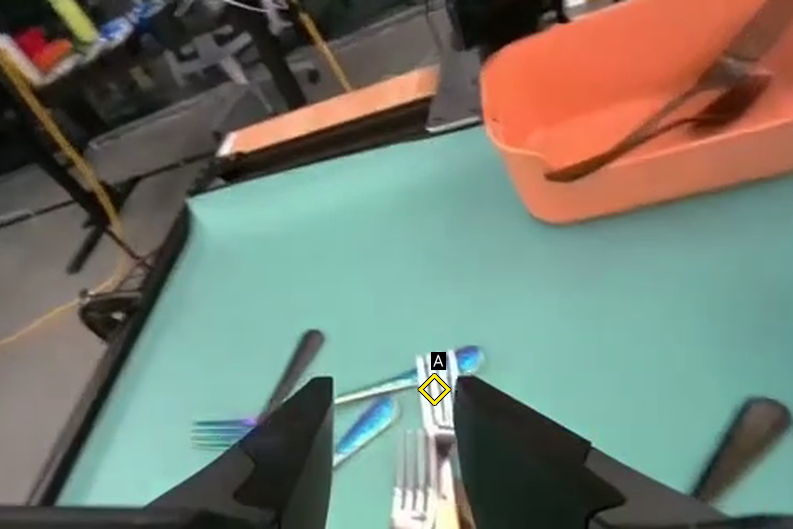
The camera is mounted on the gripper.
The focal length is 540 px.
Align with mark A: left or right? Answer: right
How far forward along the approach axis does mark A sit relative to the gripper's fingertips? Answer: 202 mm
